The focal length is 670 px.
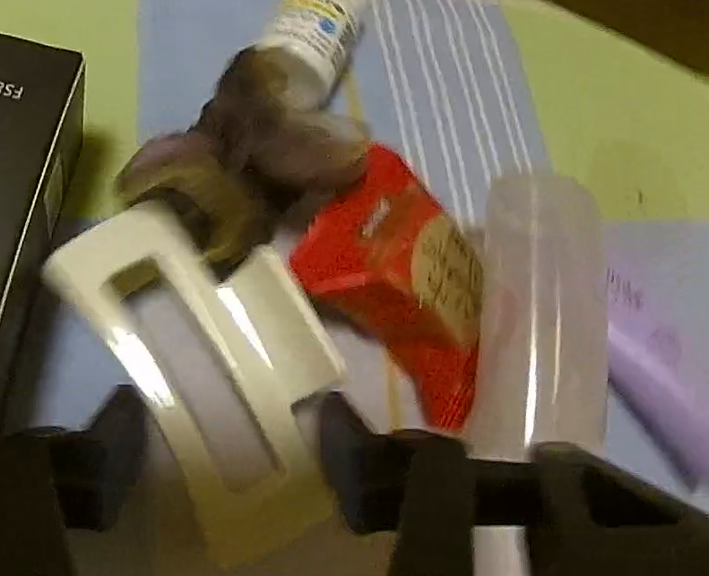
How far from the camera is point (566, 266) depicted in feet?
0.59

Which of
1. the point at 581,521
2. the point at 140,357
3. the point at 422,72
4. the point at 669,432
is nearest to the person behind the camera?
the point at 581,521

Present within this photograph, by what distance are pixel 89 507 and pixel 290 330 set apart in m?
0.07

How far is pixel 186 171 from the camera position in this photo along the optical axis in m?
0.15

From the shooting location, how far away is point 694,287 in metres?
0.25

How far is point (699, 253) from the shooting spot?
0.26 metres

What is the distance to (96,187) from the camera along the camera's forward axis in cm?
18.0

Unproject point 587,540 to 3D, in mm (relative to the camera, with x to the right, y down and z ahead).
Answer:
(29, 30, 73)

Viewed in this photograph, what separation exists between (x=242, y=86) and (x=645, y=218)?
0.17 metres

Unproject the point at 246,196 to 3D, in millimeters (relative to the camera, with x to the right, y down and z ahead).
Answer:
(-25, -21, 153)

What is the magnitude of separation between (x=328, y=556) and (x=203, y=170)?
4.25 inches

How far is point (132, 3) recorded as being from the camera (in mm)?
201

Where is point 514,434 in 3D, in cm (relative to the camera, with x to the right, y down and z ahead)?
(4.2, 3.7, 16.6)

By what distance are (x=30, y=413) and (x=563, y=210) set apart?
15.6cm

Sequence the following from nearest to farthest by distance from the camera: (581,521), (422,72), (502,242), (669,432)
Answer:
1. (581,521)
2. (502,242)
3. (669,432)
4. (422,72)

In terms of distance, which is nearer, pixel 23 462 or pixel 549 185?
pixel 23 462

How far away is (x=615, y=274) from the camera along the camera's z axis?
0.737ft

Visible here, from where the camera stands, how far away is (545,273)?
0.580ft

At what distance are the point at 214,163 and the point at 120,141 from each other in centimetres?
5.4

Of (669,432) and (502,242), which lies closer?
(502,242)

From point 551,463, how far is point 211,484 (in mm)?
81

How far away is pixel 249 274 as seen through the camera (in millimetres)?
154

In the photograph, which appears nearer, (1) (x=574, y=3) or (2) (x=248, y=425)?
(2) (x=248, y=425)
